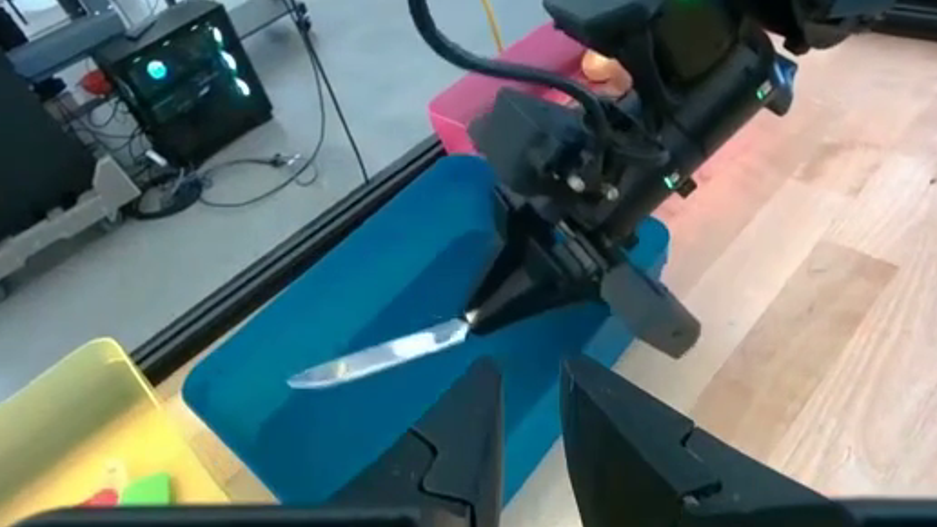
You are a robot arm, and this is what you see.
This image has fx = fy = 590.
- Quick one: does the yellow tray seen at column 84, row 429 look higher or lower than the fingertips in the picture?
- The yellow tray seen at column 84, row 429 is lower in the picture.
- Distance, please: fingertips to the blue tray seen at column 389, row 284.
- Straight-line range from the fingertips to the blue tray seen at column 389, row 284: 33 centimetres.
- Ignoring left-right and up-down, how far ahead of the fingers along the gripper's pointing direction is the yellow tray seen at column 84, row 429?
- Counting only the direction the gripper points, the yellow tray seen at column 84, row 429 is ahead of the jaw tips by 25 centimetres.
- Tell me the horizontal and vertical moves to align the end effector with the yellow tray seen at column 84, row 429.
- Getting the TCP in line with the yellow tray seen at column 84, row 429 takes 28 centimetres to the left and 19 centimetres down.
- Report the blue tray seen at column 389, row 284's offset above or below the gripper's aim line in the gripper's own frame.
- For the arm to point straight at the blue tray seen at column 389, row 284, its up/down shift in the gripper's frame is 10 centimetres down.
